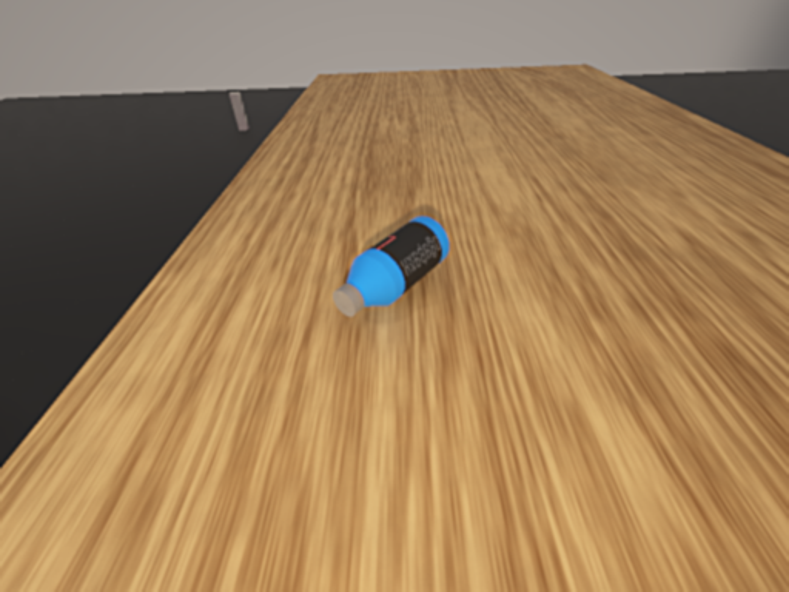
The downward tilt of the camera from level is 40°.
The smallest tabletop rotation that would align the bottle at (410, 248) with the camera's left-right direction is 52°.
